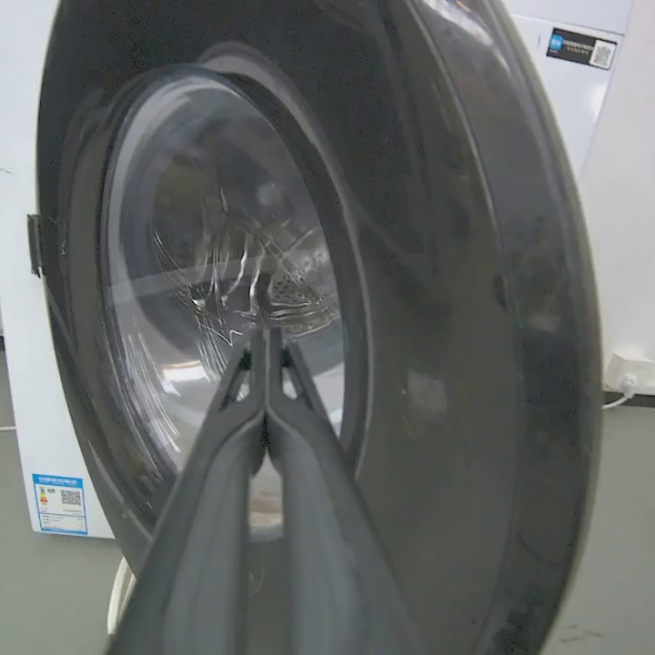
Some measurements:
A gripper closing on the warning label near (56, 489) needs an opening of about 0.067 m.
